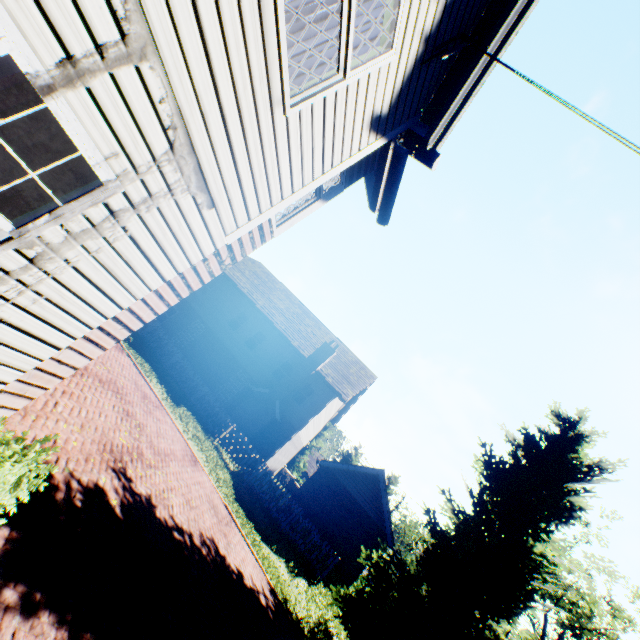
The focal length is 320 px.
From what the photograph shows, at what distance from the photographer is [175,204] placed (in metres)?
2.92

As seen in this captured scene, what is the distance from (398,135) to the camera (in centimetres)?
485

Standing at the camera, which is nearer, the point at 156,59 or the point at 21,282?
the point at 156,59

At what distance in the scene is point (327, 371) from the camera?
21.9 meters

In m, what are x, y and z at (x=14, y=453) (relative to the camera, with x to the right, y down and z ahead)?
(-3.02, 1.32, 3.16)

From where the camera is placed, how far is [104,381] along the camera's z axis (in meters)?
9.23

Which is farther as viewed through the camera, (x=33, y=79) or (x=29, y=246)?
(x=29, y=246)

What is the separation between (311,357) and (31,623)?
713 inches

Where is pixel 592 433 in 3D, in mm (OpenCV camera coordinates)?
(11829, 4927, 13891)

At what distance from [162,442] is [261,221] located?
9096 mm

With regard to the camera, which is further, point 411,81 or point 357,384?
point 357,384

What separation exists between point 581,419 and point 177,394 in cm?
1867

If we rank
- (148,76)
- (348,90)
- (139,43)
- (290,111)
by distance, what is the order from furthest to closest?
(348,90), (290,111), (148,76), (139,43)

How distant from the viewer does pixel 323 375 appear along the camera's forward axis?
21141 mm

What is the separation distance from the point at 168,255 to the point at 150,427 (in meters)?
8.75

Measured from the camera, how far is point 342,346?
27234mm

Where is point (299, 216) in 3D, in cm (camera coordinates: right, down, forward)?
(-34, -172, 532)

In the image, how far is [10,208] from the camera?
238 cm

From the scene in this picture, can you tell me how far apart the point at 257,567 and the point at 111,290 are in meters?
11.4

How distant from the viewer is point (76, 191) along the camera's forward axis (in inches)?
97.0

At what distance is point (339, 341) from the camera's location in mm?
27719

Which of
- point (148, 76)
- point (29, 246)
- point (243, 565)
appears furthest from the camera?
point (243, 565)

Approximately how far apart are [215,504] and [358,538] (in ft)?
33.9
